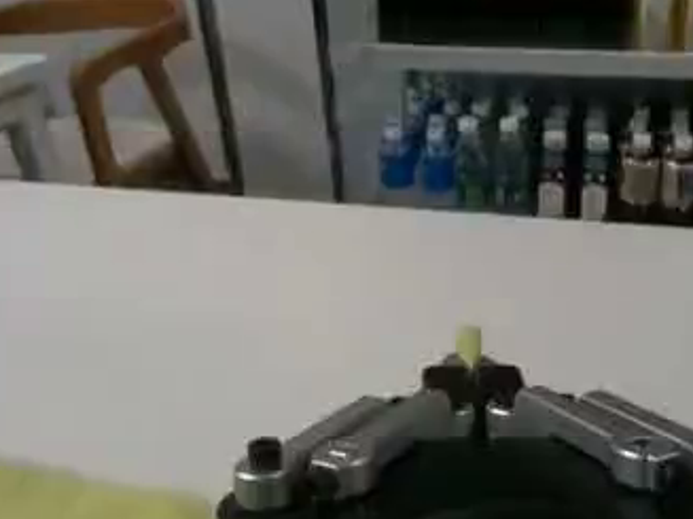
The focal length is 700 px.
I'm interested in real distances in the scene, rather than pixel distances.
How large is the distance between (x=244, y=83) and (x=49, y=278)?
1607 millimetres

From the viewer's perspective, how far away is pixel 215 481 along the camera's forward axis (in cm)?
29.5

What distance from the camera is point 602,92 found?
127.6cm

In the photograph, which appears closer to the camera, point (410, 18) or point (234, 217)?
point (234, 217)

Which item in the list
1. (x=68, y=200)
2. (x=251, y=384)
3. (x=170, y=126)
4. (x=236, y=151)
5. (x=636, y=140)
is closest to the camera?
(x=251, y=384)

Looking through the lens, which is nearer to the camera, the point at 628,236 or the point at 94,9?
the point at 628,236

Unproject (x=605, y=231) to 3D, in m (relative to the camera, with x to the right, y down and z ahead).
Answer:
(0.165, -0.017, 0.429)

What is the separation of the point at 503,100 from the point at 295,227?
0.91m

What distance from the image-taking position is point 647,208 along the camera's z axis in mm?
1126

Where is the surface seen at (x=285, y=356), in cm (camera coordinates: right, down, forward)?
(-2.9, 4.8, 36.0)

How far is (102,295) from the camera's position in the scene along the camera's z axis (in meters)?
0.43

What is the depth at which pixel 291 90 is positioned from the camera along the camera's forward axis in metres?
1.94

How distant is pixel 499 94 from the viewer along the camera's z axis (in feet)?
4.27

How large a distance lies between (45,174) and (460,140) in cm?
63.7

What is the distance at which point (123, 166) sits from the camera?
5.004ft

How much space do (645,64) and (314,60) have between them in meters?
1.03

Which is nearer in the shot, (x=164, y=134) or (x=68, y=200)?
(x=68, y=200)

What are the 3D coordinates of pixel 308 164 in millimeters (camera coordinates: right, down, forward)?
(-101, -274, 2036)

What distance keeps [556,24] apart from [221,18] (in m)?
1.10

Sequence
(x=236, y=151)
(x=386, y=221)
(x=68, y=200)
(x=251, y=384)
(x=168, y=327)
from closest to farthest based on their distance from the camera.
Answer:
1. (x=251, y=384)
2. (x=168, y=327)
3. (x=386, y=221)
4. (x=68, y=200)
5. (x=236, y=151)

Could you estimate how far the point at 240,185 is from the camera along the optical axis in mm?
2116

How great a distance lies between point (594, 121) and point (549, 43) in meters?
0.19

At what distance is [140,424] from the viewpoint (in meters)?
0.33
